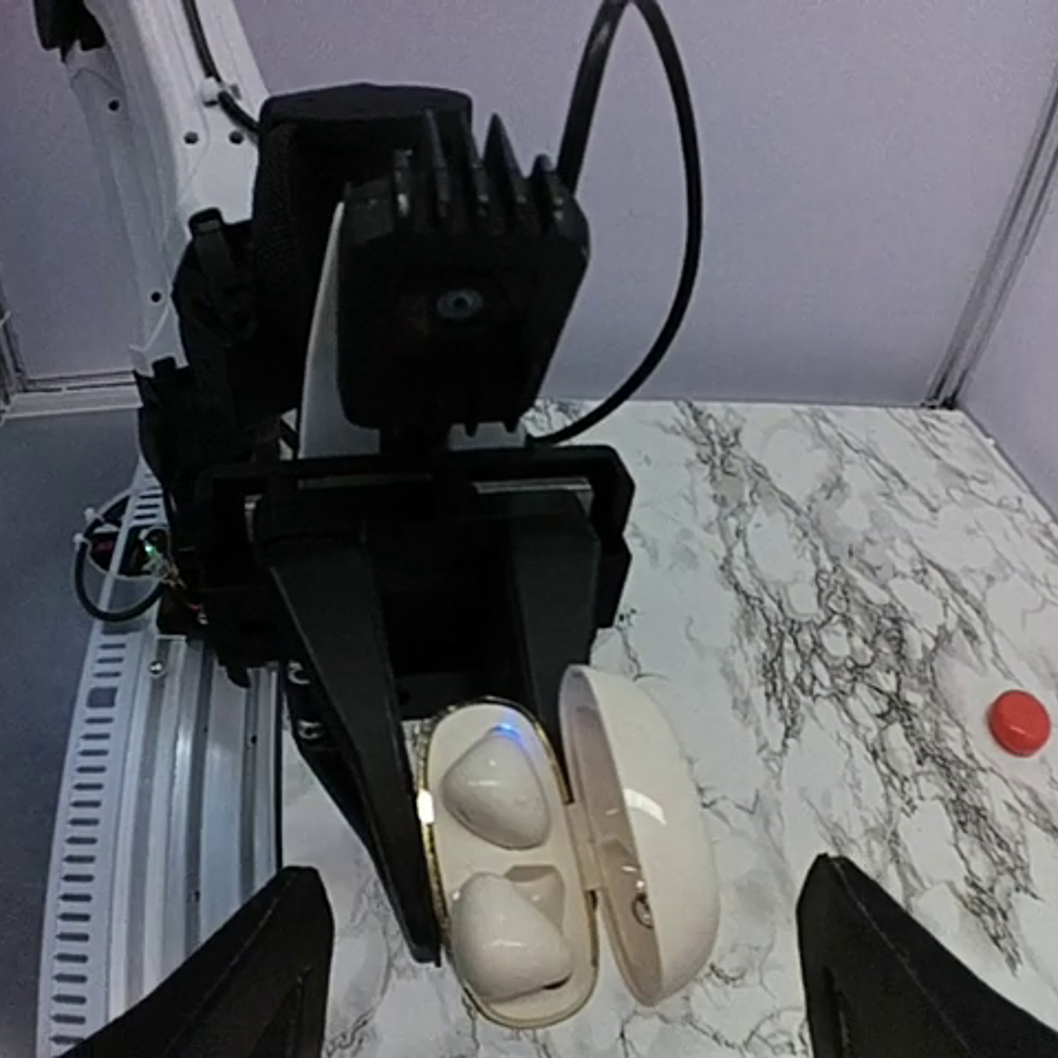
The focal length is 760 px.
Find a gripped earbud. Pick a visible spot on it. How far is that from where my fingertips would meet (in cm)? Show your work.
Where the fingertips would meet: at (569, 909), depth ≈ 9.4 cm
Gripped earbud: at (494, 794), depth ≈ 10.7 cm
Ahead = object depth - fingertip depth = 10.7 - 9.4 = 1.3 cm
Right of the fingertips ≈ -1.1 cm
Down from the fingertips ≈ -1.2 cm
Straight-line distance = √(ahead² + right² + down²) = √(1.3² + (-1.1)² + (-1.2)²) = 2.1 cm
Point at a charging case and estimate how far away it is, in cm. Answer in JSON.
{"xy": [627, 849], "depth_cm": 9.7}
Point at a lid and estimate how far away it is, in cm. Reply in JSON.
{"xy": [631, 776], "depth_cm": 9.9}
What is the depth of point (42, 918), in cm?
28.8
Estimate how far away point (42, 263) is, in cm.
53.0
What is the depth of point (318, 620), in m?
0.135
